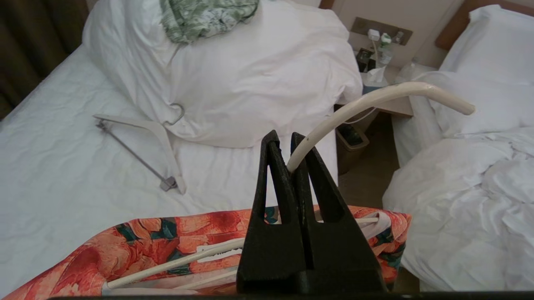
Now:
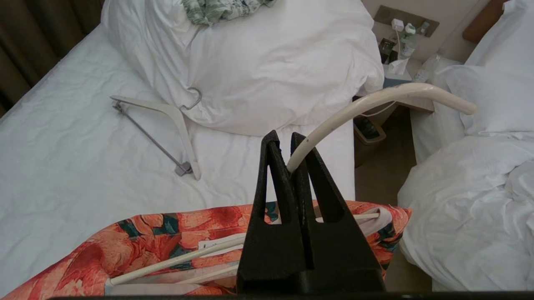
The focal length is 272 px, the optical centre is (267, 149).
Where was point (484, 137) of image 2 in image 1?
[460, 139]
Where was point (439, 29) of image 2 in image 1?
[413, 38]
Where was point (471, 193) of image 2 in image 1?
[450, 193]
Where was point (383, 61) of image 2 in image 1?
[361, 70]
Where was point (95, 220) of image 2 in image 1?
[79, 239]
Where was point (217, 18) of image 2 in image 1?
[195, 36]
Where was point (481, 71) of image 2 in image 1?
[453, 77]
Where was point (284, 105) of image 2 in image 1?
[265, 116]
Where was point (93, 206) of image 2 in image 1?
[77, 226]
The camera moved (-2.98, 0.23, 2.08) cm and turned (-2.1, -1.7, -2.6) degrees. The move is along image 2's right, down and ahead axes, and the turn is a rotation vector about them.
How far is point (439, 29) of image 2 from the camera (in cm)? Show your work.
In image 1: (413, 38)
Lens distortion: small
Corrected for the turn = (413, 38) rotated by (2.1, 1.7, 2.6) degrees = (431, 31)
Shift in x = 431 - 439 = -8 px, too small to triangulate
Estimated depth ≈ 140.1 cm
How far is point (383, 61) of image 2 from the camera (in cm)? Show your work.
In image 1: (361, 70)
Lens distortion: small
Corrected for the turn = (361, 70) rotated by (2.1, 1.7, 2.6) degrees = (375, 63)
Shift in x = 375 - 383 = -8 px, too small to triangulate
Estimated depth ≈ 150.2 cm
